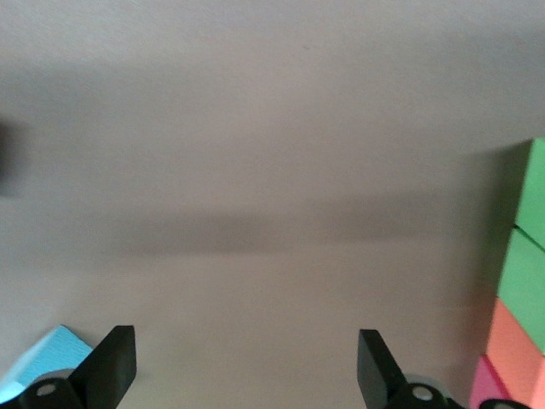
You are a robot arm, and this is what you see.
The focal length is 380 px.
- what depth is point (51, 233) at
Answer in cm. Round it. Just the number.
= 29
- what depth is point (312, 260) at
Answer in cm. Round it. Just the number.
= 28
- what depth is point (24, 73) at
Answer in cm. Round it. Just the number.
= 24
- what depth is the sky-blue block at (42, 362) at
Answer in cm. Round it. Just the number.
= 30
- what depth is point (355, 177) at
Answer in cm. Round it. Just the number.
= 25
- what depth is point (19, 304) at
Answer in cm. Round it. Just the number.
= 32
